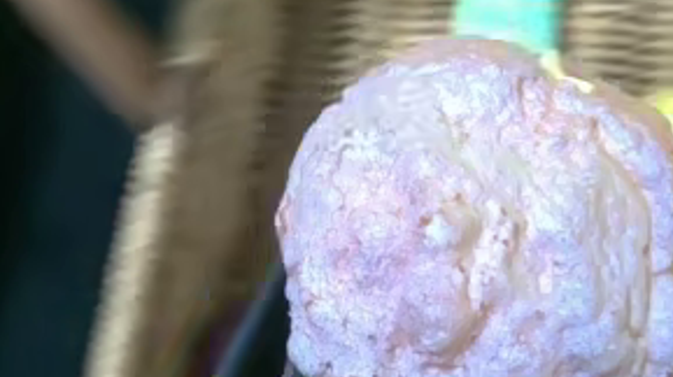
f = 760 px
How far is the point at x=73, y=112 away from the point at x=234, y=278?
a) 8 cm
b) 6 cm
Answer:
a
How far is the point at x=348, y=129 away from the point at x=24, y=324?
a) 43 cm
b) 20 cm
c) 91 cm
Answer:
b
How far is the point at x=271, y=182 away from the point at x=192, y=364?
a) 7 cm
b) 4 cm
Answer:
a
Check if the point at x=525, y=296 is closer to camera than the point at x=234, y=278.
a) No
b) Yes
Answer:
b
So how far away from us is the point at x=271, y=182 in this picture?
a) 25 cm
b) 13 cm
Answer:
a
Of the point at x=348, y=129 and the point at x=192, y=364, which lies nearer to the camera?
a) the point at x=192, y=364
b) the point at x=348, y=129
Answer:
b
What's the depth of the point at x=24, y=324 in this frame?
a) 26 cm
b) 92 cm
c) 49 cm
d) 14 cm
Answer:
a
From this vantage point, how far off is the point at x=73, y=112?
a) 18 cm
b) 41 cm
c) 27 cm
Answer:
c
